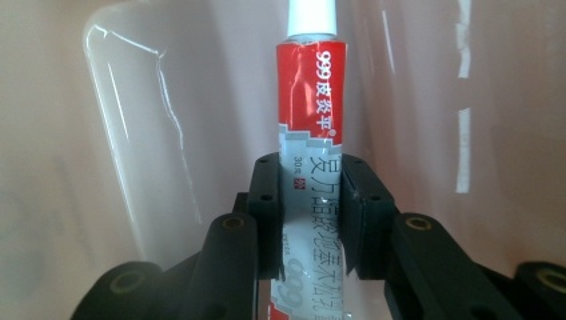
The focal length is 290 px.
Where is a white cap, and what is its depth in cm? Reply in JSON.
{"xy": [317, 20], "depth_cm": 8.5}
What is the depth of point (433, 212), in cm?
15.7
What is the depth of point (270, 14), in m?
0.15
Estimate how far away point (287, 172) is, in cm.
9.2
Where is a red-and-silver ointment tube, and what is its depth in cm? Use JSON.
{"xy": [311, 54], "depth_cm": 8.4}
